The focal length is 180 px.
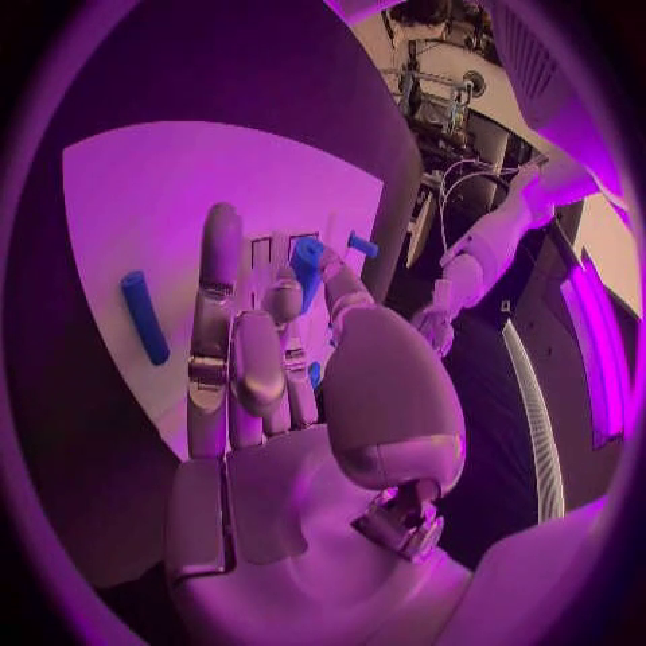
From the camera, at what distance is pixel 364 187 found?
24.0 centimetres

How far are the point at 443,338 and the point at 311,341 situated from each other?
0.849 ft

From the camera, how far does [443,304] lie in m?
0.307

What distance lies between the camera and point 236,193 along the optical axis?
0.353 feet

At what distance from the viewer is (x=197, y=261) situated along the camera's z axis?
10.7 centimetres

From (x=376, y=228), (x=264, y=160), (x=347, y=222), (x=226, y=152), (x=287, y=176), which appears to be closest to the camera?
(x=226, y=152)

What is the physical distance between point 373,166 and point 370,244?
0.361ft

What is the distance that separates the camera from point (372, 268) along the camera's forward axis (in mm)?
418

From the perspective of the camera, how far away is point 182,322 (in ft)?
0.367

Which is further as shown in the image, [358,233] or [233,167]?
[358,233]

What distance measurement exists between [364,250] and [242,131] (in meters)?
0.196

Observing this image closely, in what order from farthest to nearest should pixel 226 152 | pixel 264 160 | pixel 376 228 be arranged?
pixel 376 228 > pixel 264 160 > pixel 226 152

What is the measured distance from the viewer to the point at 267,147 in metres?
0.108

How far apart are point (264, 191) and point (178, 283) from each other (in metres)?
0.085

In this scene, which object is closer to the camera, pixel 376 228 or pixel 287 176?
pixel 287 176

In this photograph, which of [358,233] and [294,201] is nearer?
[294,201]

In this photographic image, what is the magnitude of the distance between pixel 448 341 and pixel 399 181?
308 mm

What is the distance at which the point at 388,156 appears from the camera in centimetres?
26.3

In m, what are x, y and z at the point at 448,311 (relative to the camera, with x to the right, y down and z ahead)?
(0.258, -0.016, 0.304)

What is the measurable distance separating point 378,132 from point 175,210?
28.4 centimetres

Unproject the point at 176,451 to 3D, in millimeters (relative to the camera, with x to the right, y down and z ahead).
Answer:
(-157, 115, 141)

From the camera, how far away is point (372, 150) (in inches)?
8.50

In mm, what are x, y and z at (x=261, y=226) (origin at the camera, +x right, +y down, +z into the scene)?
(-48, -63, 137)
